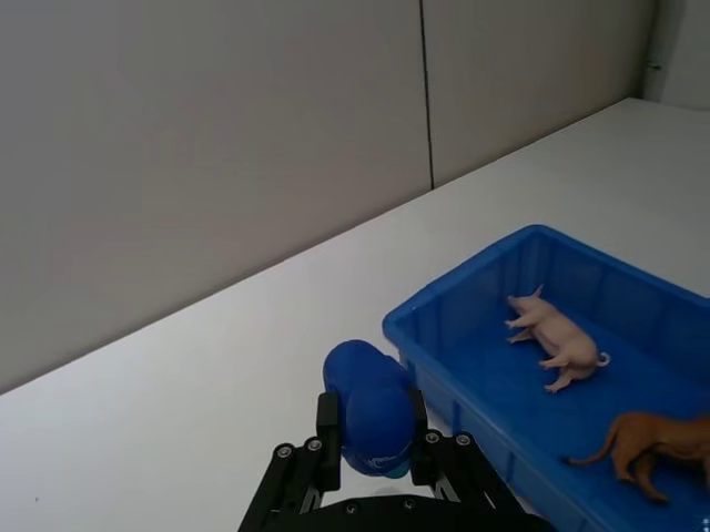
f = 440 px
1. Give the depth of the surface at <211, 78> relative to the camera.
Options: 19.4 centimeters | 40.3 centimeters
40.3 centimeters
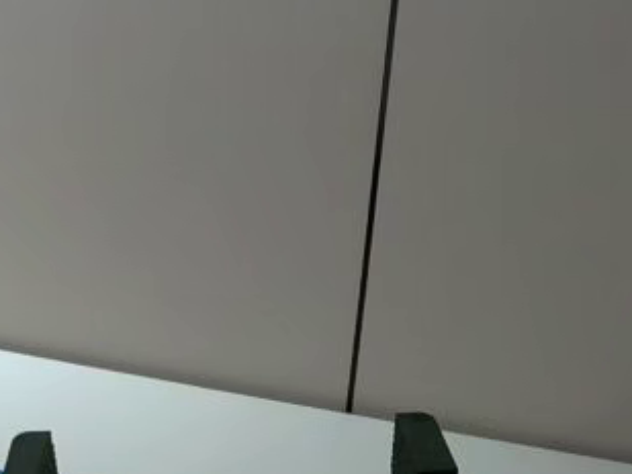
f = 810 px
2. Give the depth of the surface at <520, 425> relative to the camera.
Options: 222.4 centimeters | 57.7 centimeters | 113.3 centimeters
57.7 centimeters
